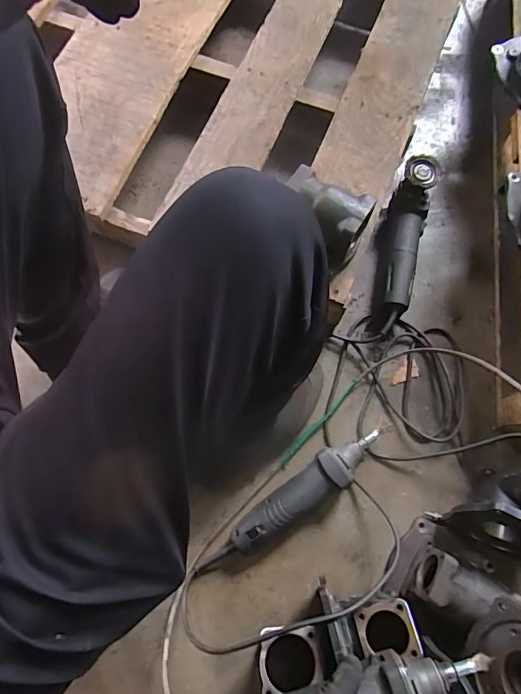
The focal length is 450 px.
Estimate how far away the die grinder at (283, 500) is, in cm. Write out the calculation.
Endpoints: (200, 575), (375, 430)
Physical size ≈ 34.7 cm
Size in pixels = sqrt((375 - 200)^2 + (575 - 430)^2) = 227 px
Distance from the camera = focal length * physical size / size in pixels = 450 * 34.7 / 227 = 68.8 cm
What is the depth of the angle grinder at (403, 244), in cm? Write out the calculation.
Endpoints: (417, 156), (377, 333)
Physical size ≈ 31.8 cm
Size in pixels = sqrt((417 - 377)^2 + (333 - 156)^2) = 181 px
Distance from the camera = focal length * physical size / size in pixels = 450 * 31.8 / 181 = 79.1 cm
